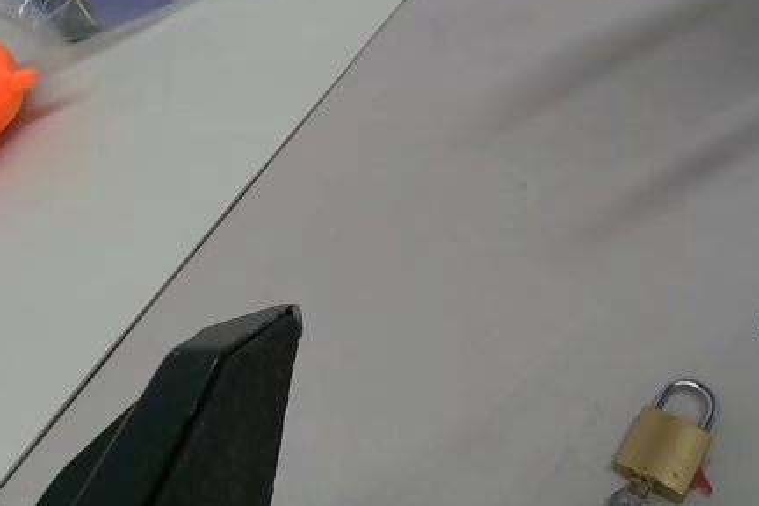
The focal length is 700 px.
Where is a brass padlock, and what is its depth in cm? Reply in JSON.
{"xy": [659, 459], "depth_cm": 20.9}
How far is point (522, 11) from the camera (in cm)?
38.5
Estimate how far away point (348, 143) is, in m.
0.330
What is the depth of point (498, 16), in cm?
38.4
